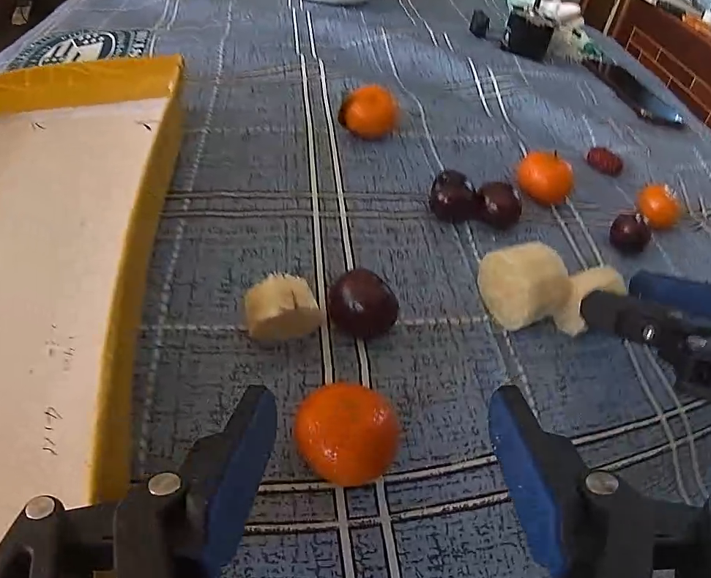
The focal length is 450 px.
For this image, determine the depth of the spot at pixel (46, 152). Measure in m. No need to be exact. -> About 0.24 m.
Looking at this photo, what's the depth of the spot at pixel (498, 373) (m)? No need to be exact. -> Roughly 0.19 m from the viewpoint.
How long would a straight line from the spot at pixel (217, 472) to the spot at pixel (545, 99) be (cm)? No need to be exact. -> It comes to 38 cm.
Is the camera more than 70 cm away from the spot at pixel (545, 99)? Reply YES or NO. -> NO
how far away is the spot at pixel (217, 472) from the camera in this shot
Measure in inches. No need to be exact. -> 3 in.
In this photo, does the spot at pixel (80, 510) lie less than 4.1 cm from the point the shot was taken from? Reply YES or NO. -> NO
